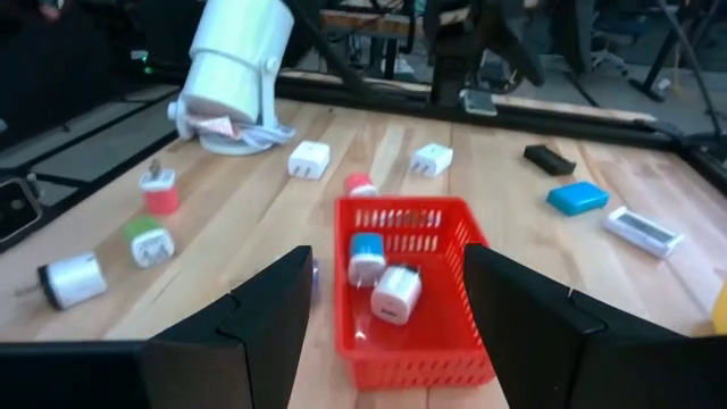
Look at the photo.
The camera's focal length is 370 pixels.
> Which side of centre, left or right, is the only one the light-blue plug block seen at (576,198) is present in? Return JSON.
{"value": "right"}
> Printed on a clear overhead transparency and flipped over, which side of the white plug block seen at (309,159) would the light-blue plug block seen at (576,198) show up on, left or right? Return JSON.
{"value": "left"}
